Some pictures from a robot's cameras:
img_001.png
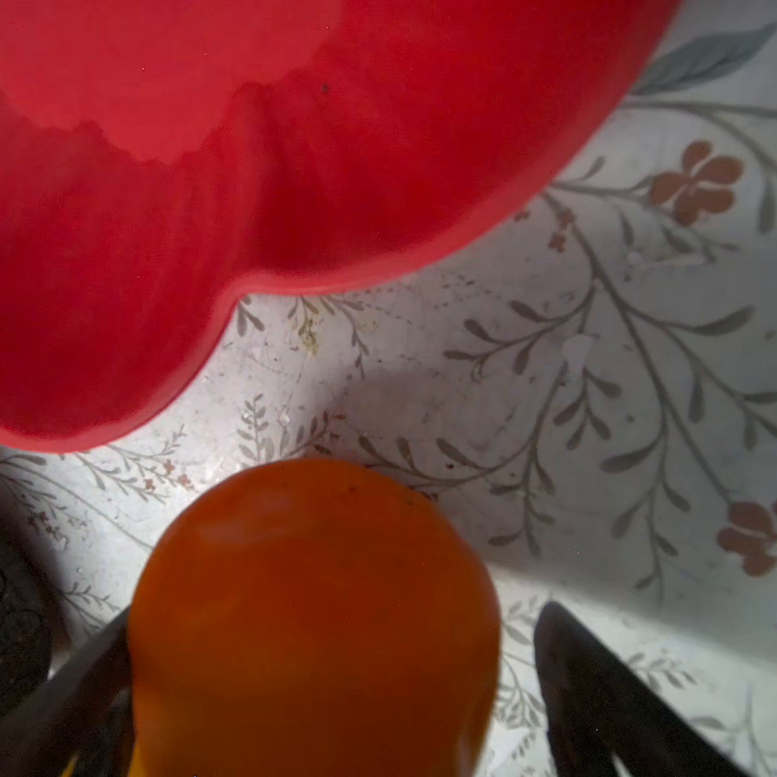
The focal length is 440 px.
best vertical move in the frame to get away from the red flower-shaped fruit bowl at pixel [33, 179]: down
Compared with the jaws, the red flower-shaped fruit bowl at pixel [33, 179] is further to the left in the image.
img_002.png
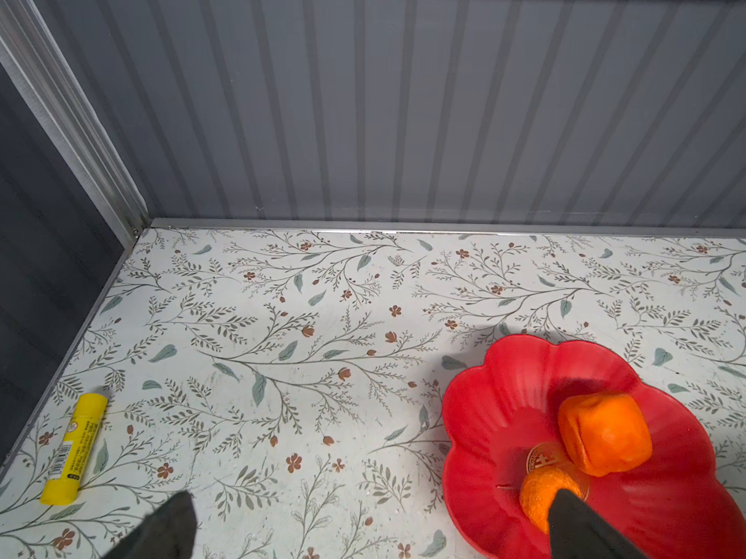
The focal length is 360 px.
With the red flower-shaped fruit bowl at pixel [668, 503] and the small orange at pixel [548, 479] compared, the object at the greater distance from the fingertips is the red flower-shaped fruit bowl.
